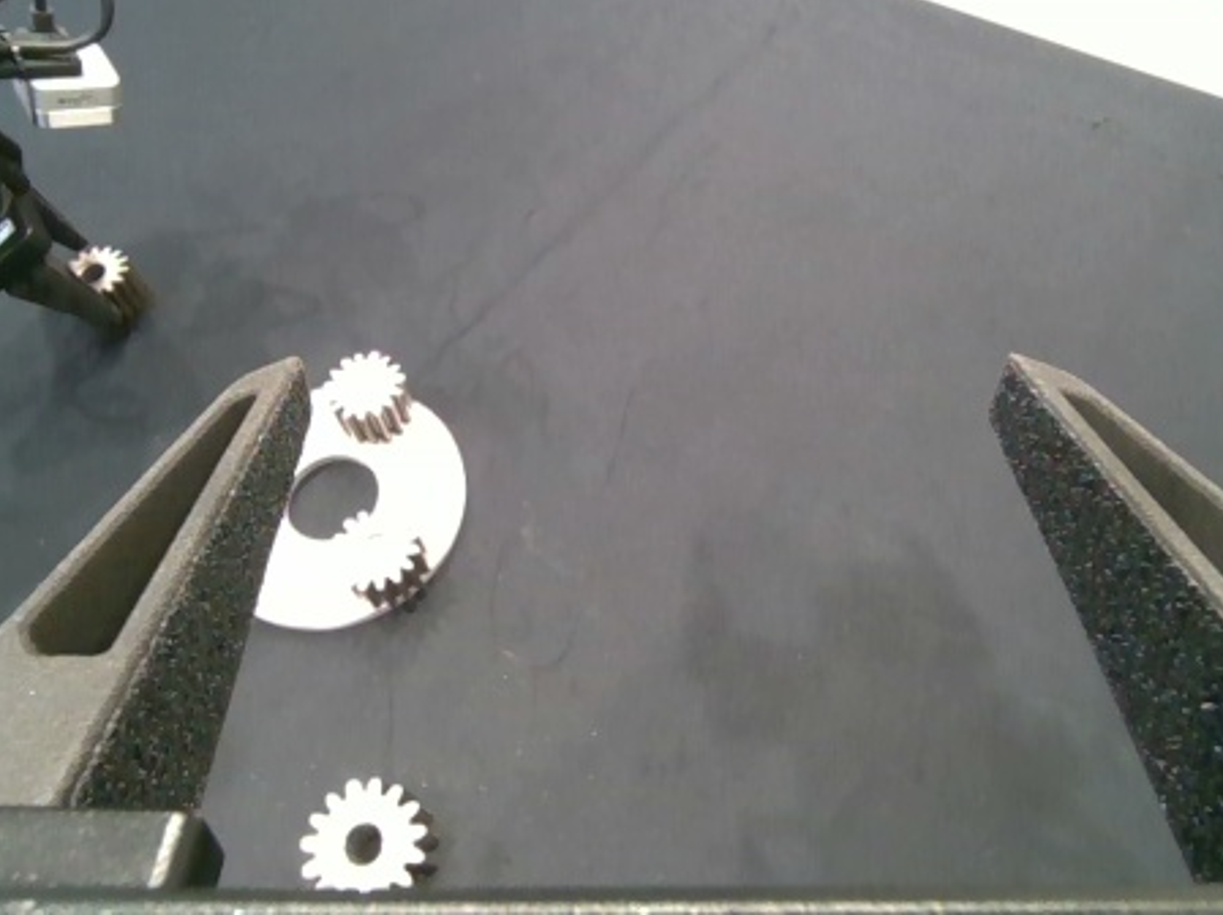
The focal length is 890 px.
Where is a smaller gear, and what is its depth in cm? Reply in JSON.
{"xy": [369, 845], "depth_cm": 36.5}
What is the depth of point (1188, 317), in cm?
49.1
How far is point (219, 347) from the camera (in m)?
0.521
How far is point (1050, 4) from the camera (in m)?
0.644
